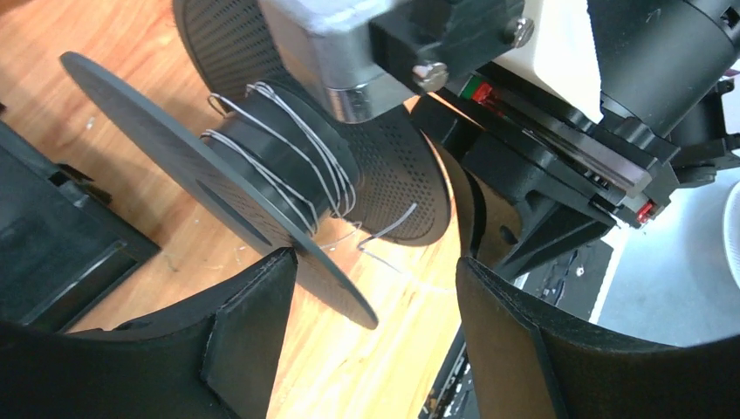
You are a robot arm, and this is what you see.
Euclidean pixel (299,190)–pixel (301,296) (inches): 6
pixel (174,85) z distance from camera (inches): 12
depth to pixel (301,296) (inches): 12
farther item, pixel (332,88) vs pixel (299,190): pixel (299,190)
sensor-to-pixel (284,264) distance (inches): 5
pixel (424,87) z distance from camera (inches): 3
